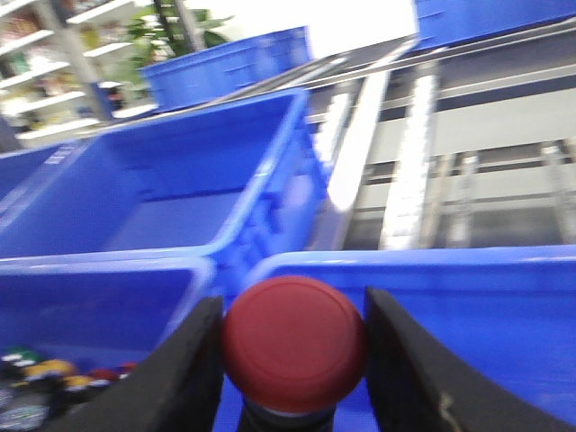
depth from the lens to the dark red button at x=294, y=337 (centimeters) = 9.6
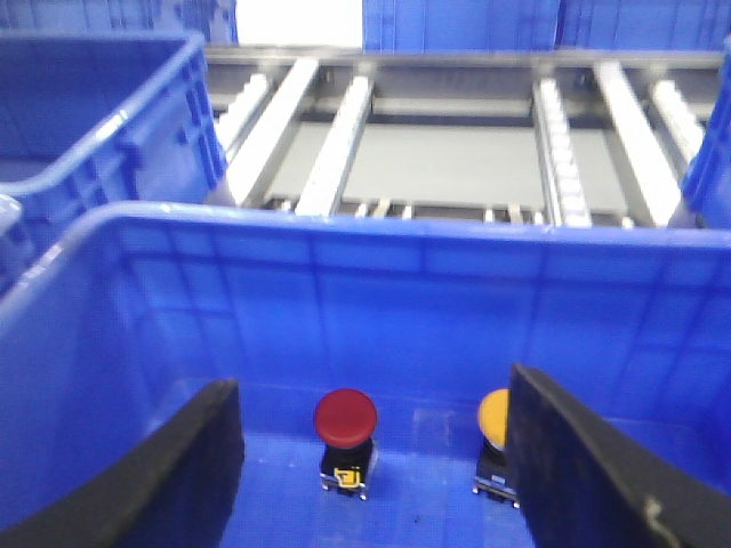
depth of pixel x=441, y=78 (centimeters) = 94.9
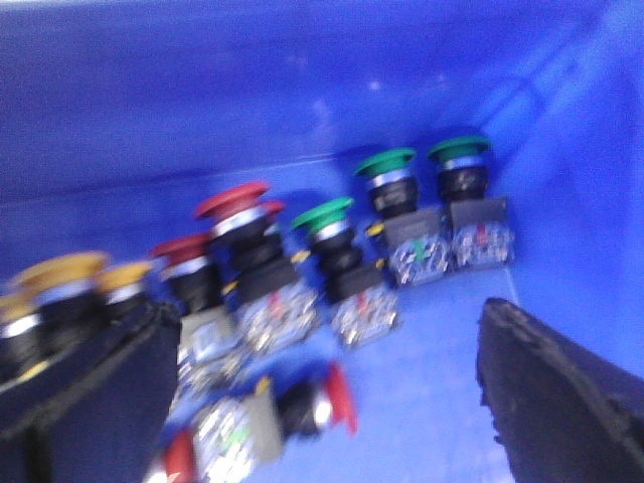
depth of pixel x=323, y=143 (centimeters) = 28.1
